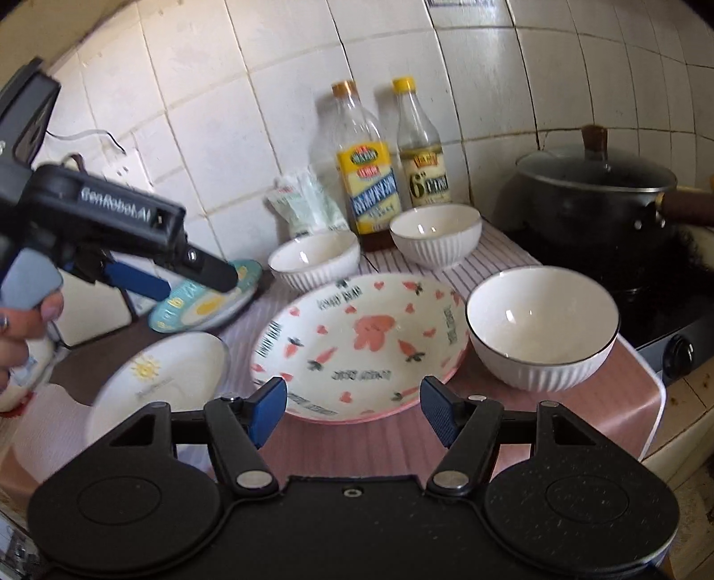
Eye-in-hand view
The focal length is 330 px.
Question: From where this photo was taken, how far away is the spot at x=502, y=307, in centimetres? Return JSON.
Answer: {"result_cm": 25.0}

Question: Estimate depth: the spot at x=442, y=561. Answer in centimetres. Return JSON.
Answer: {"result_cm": 3.8}

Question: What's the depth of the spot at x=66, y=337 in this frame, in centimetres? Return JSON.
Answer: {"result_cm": 54.6}

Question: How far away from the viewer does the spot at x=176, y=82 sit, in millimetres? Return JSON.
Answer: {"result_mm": 383}

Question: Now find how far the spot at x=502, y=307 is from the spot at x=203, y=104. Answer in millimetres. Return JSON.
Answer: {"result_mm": 503}

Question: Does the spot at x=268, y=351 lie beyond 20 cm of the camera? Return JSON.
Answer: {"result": true}

